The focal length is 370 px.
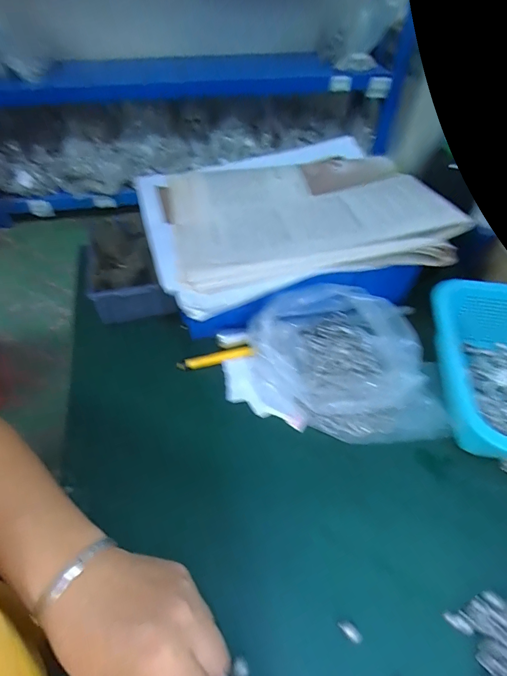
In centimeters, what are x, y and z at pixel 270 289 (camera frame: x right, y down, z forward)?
(1.5, -4.4, 33.6)

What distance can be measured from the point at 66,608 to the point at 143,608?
0.141ft

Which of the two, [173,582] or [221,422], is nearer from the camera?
[173,582]

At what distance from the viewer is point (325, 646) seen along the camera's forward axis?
260mm

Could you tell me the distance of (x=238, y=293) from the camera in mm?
334

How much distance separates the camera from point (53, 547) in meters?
0.230

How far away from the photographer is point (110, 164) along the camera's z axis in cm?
214.0

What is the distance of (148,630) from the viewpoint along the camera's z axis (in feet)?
0.651

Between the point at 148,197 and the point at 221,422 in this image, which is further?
the point at 148,197

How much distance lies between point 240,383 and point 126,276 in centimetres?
17.9

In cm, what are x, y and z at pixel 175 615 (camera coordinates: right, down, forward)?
(-4.4, 15.8, 21.0)

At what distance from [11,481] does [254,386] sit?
0.701ft

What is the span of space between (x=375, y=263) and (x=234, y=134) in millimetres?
1668

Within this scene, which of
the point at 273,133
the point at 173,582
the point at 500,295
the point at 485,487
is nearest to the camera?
the point at 173,582

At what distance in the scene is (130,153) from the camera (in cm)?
198.7

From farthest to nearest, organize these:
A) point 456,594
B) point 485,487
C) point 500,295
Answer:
point 500,295, point 485,487, point 456,594

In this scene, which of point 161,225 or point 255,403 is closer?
point 255,403

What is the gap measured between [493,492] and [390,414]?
0.106 metres

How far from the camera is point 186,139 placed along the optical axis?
1700 mm

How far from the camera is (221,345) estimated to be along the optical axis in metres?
0.404

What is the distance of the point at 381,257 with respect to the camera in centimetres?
35.6

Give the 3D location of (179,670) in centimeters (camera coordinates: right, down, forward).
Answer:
(-4.0, 17.8, 19.8)

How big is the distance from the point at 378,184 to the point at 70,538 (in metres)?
0.438
